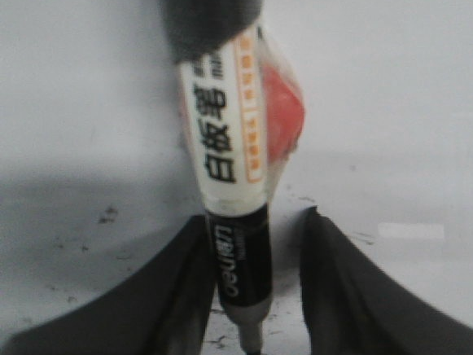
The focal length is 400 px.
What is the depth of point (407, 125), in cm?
10.5
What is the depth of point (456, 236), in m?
0.124
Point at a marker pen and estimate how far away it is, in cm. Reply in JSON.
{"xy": [225, 109], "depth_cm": 7.8}
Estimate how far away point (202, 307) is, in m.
0.102
